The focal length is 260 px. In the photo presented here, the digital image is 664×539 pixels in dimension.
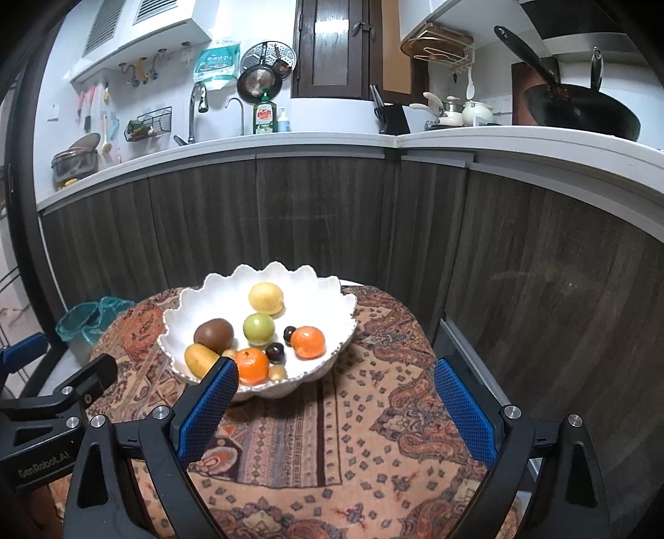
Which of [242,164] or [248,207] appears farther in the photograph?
[248,207]

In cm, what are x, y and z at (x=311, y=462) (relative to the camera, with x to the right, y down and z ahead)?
(-2.4, 17.7, 21.3)

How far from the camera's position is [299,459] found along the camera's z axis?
0.215m

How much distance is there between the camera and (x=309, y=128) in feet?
3.570

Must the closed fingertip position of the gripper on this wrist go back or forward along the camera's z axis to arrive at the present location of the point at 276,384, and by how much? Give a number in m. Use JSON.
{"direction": "forward", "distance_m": 0.096}

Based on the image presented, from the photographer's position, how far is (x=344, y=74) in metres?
1.010

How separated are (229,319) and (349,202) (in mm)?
538

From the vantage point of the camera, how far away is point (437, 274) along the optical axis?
546 mm

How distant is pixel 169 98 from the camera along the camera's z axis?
885 mm

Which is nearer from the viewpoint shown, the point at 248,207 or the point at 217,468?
the point at 217,468

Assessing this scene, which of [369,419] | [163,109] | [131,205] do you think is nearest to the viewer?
[369,419]

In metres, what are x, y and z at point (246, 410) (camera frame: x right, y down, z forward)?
(-0.106, 0.148, 0.266)

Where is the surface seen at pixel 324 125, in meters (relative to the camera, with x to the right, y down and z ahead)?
(-0.055, -0.792, 1.089)

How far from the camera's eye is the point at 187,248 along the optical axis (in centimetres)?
77.9

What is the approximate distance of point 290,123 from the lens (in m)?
1.063

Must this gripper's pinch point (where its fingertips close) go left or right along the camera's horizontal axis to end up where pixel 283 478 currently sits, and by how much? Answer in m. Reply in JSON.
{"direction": "left", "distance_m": 0.052}

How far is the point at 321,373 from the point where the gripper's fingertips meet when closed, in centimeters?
15.5

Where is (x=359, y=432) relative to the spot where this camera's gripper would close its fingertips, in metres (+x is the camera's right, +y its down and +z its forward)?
(0.024, 0.123, 0.115)

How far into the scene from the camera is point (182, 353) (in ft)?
0.970

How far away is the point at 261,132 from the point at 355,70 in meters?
0.621

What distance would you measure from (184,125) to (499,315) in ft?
5.016

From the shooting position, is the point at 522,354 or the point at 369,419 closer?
the point at 369,419

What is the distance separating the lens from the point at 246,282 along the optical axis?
0.445 meters

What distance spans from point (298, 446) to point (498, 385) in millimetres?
327

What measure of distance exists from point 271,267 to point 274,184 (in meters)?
0.390

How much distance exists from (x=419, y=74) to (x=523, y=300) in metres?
1.469

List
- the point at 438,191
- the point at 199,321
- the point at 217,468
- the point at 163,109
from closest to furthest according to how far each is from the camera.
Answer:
the point at 217,468 → the point at 199,321 → the point at 438,191 → the point at 163,109
